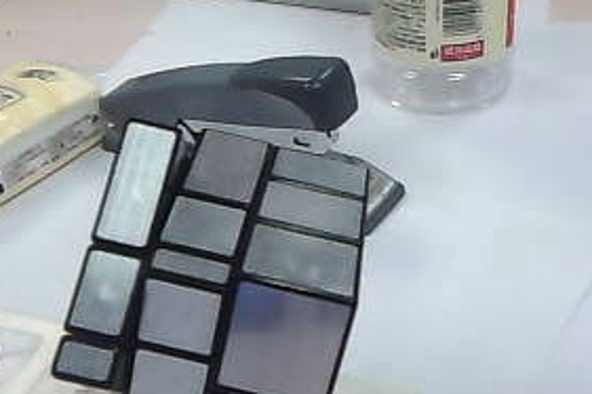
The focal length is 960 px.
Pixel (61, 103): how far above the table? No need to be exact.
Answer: It's 1 in up.
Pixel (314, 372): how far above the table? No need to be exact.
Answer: It's 3 in up.
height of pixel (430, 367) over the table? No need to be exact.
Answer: It's 0 in up.
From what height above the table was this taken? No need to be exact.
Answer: It's 9 in up.
